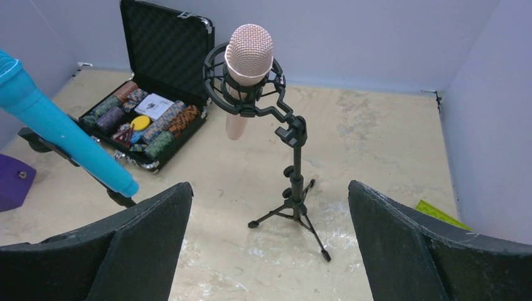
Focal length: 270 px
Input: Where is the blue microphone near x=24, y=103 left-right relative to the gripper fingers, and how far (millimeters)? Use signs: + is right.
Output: -241
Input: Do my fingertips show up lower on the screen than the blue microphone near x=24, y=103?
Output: yes
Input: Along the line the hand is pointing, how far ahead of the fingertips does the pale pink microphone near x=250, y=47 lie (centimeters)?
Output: 17.0
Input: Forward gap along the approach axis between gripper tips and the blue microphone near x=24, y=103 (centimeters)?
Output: 13.7
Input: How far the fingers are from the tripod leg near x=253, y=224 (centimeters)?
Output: 40.1
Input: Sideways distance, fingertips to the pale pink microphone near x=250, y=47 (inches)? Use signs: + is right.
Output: -0.7
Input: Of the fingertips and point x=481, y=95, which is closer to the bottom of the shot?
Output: the fingertips
